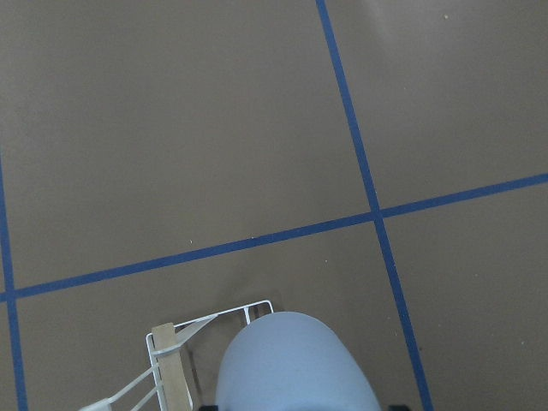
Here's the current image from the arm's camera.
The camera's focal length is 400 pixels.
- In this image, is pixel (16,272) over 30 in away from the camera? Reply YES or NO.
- NO.
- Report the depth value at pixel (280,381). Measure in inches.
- ~5.9 in.
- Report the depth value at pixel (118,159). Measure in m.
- ~0.450 m.
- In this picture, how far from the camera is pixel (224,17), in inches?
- ~18.7 in.
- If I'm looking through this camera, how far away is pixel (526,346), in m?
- ~0.411 m.
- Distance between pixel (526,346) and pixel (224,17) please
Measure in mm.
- ~495 mm.
